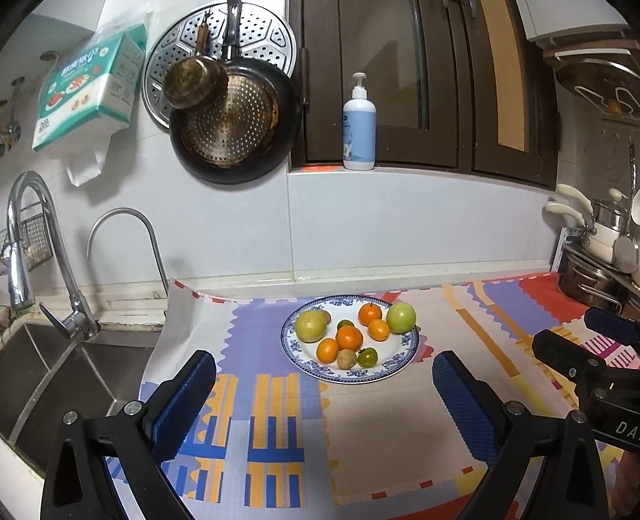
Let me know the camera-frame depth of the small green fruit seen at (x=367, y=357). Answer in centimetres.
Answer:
Maybe 33.7 cm.
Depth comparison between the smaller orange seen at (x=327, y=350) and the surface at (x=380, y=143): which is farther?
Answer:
I think the surface at (x=380, y=143).
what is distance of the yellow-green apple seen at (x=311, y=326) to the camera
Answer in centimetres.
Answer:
Looks like 38.0 cm.
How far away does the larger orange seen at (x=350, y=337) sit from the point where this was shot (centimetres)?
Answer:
The camera is 36.0 cm from the larger orange seen at (x=350, y=337).
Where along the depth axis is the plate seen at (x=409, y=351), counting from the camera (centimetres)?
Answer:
I'd estimate 35.3 cm.
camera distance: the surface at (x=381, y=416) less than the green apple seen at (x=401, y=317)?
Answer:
yep
